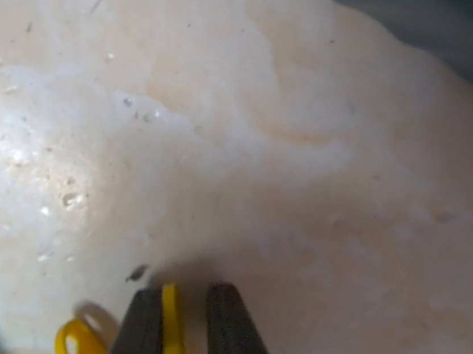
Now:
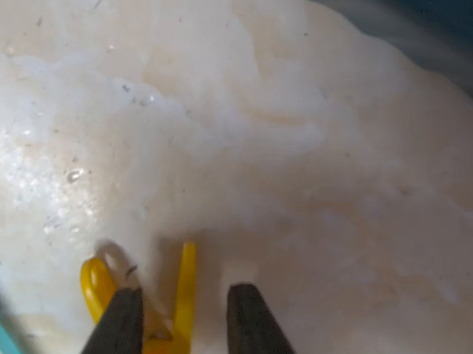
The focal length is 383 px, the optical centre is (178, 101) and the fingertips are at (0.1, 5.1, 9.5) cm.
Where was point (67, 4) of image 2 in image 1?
[60, 7]
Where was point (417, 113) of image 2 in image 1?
[457, 131]
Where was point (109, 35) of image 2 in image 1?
[108, 42]
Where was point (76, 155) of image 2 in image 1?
[72, 176]
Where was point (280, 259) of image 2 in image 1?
[300, 291]
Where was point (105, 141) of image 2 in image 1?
[104, 161]
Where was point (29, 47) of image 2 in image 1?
[17, 56]
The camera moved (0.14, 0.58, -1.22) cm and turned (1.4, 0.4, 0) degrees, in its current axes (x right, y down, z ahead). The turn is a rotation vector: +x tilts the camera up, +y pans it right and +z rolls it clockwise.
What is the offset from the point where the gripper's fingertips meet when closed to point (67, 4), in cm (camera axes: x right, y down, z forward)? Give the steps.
Same point in image 1: (60, 7)
Lens distortion: small, but non-square pixels can throw off triangulation
Depth: about 10.3 cm
Right of the camera: about -3.0 cm
Down from the camera: about -2.4 cm
Offset = (right, down, depth) - fingertips = (-3.0, -2.4, 10.3) - (0.1, 5.1, 9.5) = (-3.1, -7.5, 0.8) cm
Between the fingers? no
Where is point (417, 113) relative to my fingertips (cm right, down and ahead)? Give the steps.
Same point in image 1: (457, 131)
Lens distortion: small
Corrected for the turn = (457, 131) rotated by (-1.4, -0.4, 0) degrees = (454, 140)
Disparity in x = 454 - 417 = 37 px
Pixels from centre = 454 - 178 = 276 px
Depth = (focal length * move right - pixels from centre * move ahead) / disparity = (383 * 0.14 - 276 * (-1.22)) / 37 = (53.62 - (-336.72)) / 37 = 390.34 / 37 = 10.5 cm
Right of the camera = (x - centre x) * depth / focal length = (417 - 178) * 10.5 / 383 = 6.6 cm
Down from the camera = (y - centre y) * depth / focal length = (113 - 101) * 10.5 / 383 = 0.3 cm
Offset = (right, down, depth) - fingertips = (6.6, 0.3, 10.5) - (0.1, 5.1, 9.5) = (6.5, -4.8, 1.0) cm
Between the fingers? no
